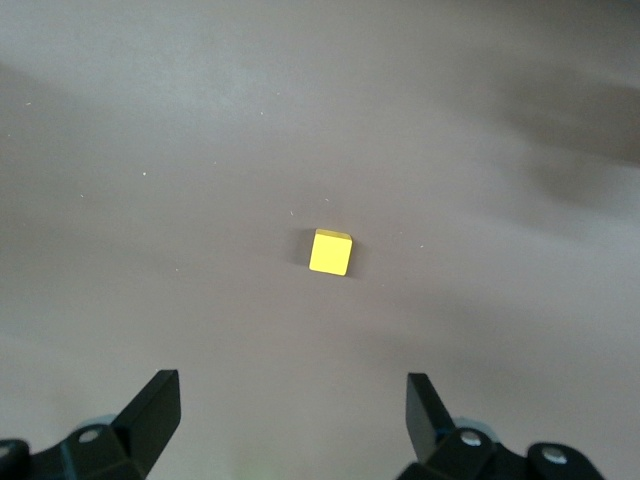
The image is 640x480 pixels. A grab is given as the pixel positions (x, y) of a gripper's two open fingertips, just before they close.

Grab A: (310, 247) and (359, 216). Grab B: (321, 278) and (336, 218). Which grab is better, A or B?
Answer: B

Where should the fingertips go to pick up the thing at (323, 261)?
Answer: [[307, 245], [355, 254]]

